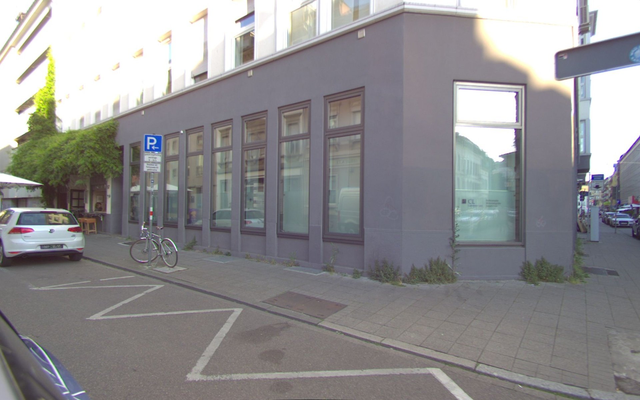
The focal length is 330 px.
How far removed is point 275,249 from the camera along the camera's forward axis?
830 centimetres

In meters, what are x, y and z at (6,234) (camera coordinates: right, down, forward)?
(-7.51, 0.84, 8.08)

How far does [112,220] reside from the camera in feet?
49.1

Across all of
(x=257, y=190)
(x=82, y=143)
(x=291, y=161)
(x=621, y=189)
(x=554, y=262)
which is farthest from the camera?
(x=621, y=189)

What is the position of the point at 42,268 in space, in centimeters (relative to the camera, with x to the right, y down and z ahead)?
(-679, 168, 829)

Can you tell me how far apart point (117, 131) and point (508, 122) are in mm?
14872

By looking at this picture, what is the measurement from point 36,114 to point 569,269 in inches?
1041

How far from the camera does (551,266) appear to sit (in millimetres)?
6509

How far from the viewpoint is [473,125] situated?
22.3 feet

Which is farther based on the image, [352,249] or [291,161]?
[291,161]

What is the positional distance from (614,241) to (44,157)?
91.6 feet

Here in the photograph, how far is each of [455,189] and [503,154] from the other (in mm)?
1586

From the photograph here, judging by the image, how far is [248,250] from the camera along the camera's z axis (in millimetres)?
9051

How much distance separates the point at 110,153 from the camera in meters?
14.5

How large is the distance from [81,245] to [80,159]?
644cm

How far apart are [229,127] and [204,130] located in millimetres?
792

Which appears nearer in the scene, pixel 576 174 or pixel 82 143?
pixel 576 174

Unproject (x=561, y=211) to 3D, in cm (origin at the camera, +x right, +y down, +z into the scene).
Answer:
(488, 24, 660)

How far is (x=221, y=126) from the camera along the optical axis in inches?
390

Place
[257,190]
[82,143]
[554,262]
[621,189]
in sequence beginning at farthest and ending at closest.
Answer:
1. [621,189]
2. [82,143]
3. [257,190]
4. [554,262]

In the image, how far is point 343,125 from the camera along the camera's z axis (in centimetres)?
716

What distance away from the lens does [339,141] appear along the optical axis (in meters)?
7.78

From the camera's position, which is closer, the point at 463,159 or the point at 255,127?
the point at 463,159
